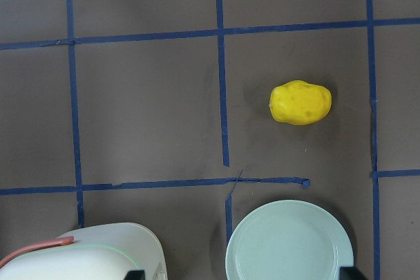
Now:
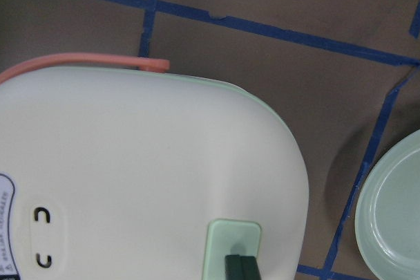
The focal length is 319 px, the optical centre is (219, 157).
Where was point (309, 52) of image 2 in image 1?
[173, 189]
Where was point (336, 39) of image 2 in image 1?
[185, 179]
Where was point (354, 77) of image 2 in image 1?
[203, 196]
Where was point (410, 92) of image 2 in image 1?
[238, 196]
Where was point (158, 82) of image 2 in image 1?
[63, 254]
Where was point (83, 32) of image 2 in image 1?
[45, 212]
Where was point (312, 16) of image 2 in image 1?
[168, 171]
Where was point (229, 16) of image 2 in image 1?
[123, 183]
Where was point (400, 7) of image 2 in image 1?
[213, 154]
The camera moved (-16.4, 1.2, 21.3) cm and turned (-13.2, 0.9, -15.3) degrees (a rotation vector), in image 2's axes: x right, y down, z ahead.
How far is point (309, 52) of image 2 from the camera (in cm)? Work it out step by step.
In image 1: (173, 189)
Lens distortion: small
Corrected for the turn = (173, 189) rotated by (13.2, -0.9, 15.3) degrees = (170, 102)
Shift in x = 170 - 309 = -139 px
Pixels from centre = 170 - 219 = -49 px
Depth = (focal length × move right - pixels from centre × move ahead) / shift = (319 × (-16.4) - (-49) × 21.3) / (-139) = (-5231.6 - (-1043.7)) / (-139) = -4187.9 / (-139) = 30.1 cm
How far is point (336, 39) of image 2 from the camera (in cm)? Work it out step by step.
In image 1: (185, 179)
Lens distortion: small
Corrected for the turn = (185, 179) rotated by (13.2, -0.9, 15.3) degrees = (185, 95)
Shift in x = 185 - 336 = -151 px
Pixels from centre = 185 - 219 = -34 px
Depth = (focal length × move right - pixels from centre × move ahead) / shift = (319 × (-16.4) - (-34) × 21.3) / (-151) = (-5231.6 - (-724.2)) / (-151) = -4507.4 / (-151) = 29.9 cm
